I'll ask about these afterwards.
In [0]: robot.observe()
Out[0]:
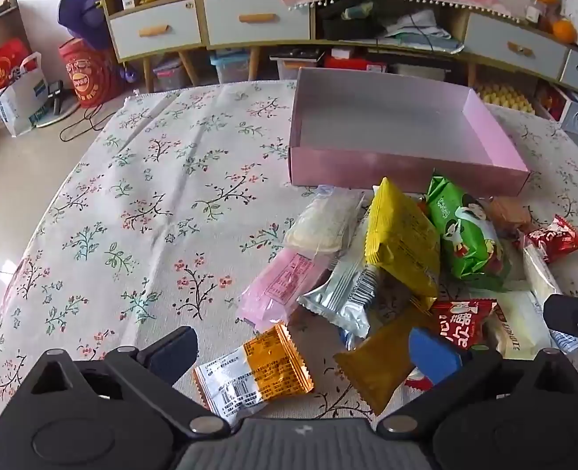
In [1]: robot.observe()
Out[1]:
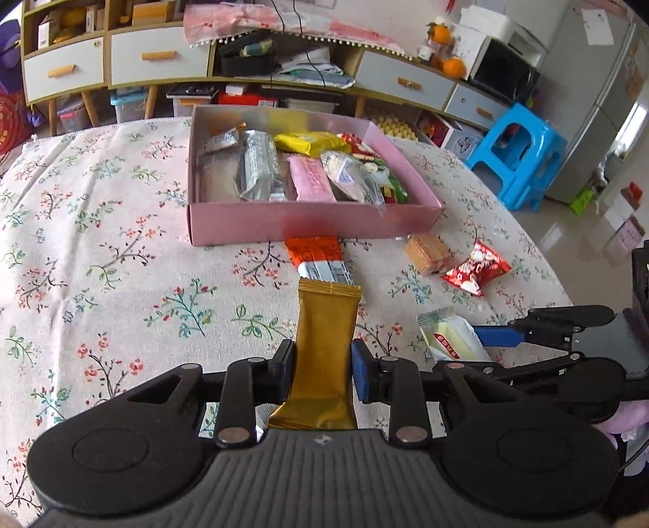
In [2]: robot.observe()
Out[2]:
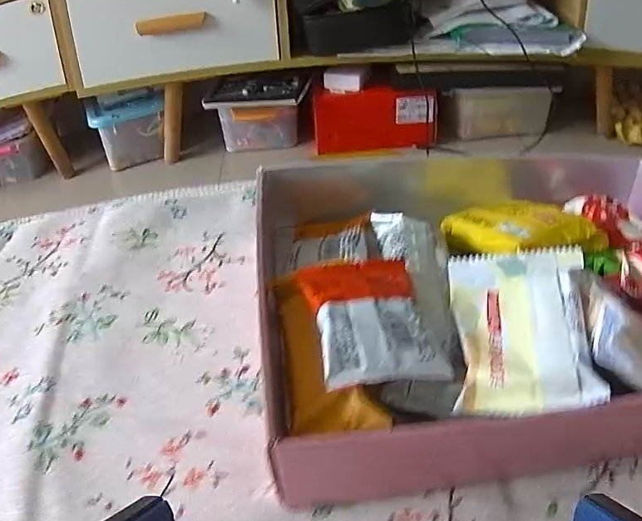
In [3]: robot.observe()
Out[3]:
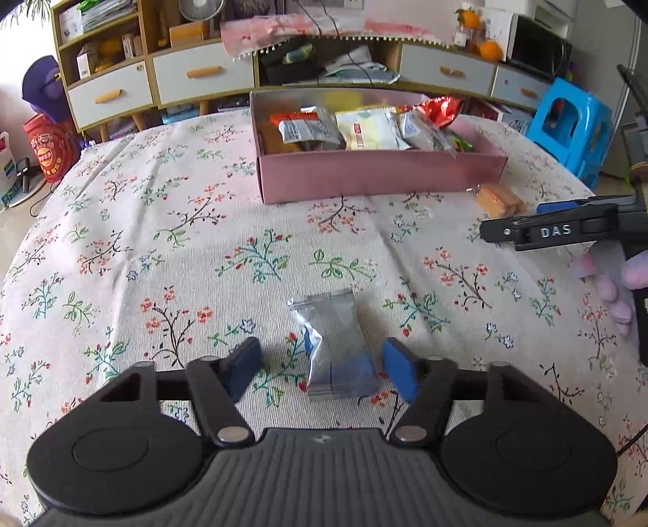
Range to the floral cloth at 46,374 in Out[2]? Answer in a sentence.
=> It's about 297 millimetres away.
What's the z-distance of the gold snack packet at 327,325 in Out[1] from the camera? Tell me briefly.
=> About 140 millimetres from the camera.
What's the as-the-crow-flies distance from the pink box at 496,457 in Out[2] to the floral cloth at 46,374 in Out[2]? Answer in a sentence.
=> I get 225 millimetres.
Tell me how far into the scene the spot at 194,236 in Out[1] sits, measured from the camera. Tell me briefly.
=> Approximately 225 millimetres.
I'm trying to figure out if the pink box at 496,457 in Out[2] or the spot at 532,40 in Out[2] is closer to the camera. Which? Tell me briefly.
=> Should be the pink box at 496,457 in Out[2].
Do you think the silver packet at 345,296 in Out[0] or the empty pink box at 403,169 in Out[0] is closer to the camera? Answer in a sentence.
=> Pretty sure it's the silver packet.
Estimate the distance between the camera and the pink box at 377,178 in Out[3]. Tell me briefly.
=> Looks like 246 millimetres.
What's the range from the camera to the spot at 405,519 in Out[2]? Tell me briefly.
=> Looks like 222 millimetres.
